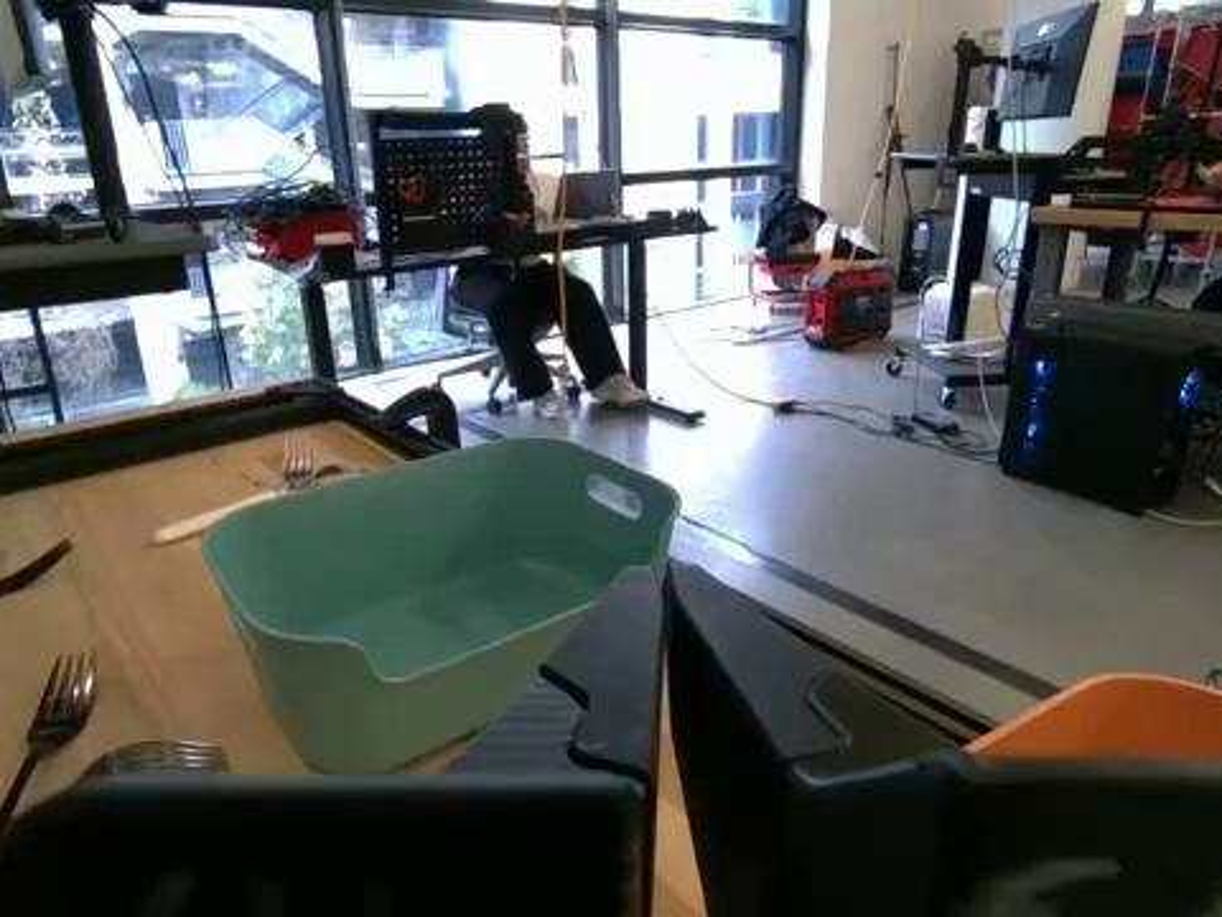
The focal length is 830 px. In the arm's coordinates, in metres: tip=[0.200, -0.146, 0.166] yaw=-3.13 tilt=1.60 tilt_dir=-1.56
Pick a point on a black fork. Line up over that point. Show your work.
Black fork: pixel (72, 678)
Where the gripper would land: below the image
Offset right in the image ≈ -0.271 m
Offset up in the image ≈ 0.257 m
Image right, in the arm's axes = (cos(yaw), sin(yaw)) = (cos(-3.13), sin(-3.13)) = (-1.000, -0.012)
Image up, in the arm's axes = (-sin(yaw), cos(yaw)) = (0.012, -1.000)
Move = offset right × image right + offset up × image up = -0.271 × (-1.000, -0.012) + 0.257 × (0.012, -1.000) = (0.274, -0.254) m
Goal = tip + move = (0.200, -0.146) + (0.274, -0.254) = (0.474, -0.400) m
Length of the move = √(0.274² + (-0.254)²) = 0.374 m
Lined up before moving (within 0.02 m)? 0.374 ≥ 0.02, so no
